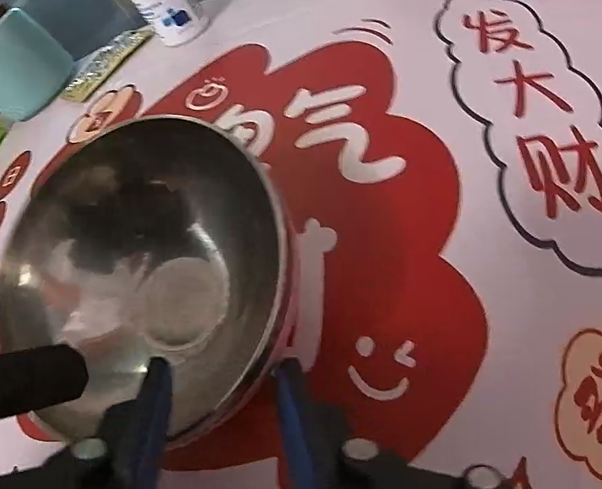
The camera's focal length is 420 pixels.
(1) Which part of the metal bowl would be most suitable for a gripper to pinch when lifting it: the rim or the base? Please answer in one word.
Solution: Rim
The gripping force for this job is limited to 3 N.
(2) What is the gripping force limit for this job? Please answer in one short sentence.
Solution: The gripping force limit is 3 N.
(3) Check if the spot at (239, 442) is closer to camera than the spot at (107, 49).
Solution: yes
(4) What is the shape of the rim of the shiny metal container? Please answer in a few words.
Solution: Round, like a circle.
(5) So how far away from us is the spot at (146, 268) in this picture?
Solution: 167 millimetres
(6) Does the spot at (412, 342) fall at a range of less than 100 millimetres from the camera?
Solution: no
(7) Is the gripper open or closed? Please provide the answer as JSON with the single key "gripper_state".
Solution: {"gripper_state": "open"}
